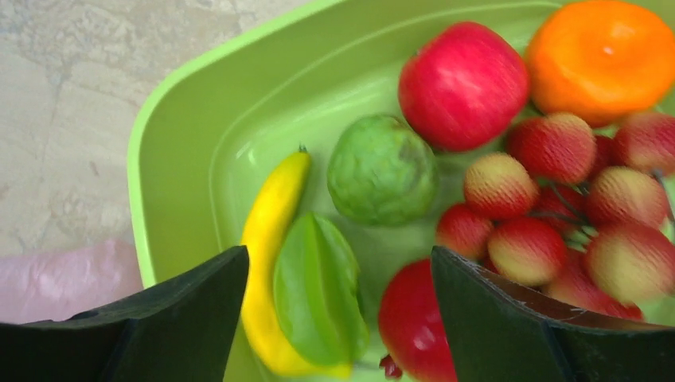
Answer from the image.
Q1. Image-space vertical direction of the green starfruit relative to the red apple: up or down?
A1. down

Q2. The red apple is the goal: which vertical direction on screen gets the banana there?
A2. up

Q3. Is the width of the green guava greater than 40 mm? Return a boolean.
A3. True

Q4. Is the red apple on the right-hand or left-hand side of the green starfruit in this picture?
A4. right

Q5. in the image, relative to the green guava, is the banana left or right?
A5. left

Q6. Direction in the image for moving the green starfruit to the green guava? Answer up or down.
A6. up

